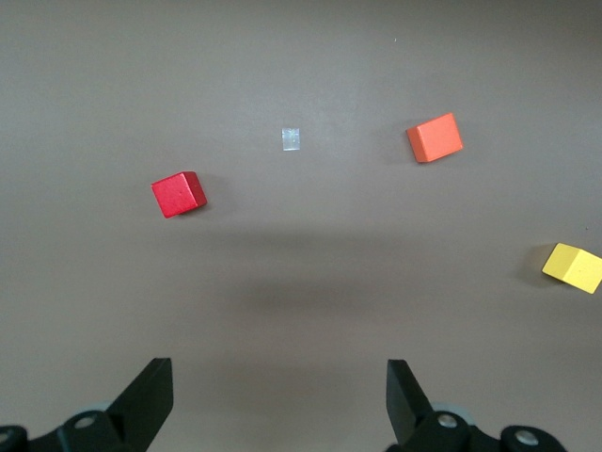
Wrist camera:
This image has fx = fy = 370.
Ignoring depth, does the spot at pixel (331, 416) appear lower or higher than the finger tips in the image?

Lower.

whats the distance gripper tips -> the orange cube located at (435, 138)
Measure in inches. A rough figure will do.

16 inches.

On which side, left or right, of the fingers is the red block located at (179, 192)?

Left.

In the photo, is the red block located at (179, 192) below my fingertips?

Nope.

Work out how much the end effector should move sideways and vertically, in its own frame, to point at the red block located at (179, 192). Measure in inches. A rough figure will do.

6 inches to the left, then 3 inches up.

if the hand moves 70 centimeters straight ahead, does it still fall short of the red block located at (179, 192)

Nope.

